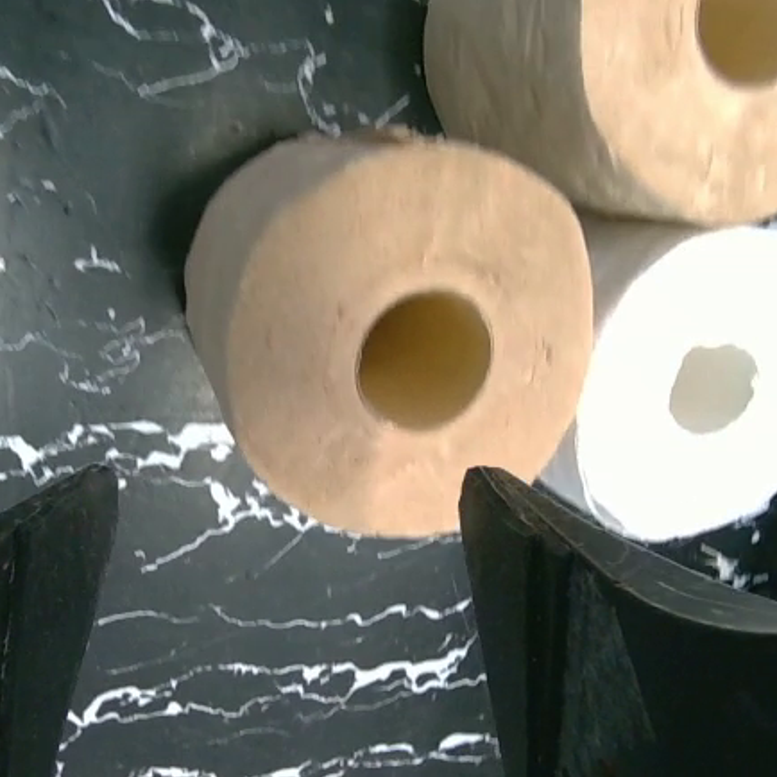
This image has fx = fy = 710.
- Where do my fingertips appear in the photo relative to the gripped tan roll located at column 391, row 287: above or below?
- Below.
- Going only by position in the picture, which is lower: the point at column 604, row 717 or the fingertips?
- The point at column 604, row 717.
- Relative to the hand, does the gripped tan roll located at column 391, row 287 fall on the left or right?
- Right.
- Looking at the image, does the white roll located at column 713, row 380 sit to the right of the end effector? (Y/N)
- Y.
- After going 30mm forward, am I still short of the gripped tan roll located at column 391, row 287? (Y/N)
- Y.
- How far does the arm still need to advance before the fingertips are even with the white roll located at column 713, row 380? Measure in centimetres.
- Approximately 7.3cm.
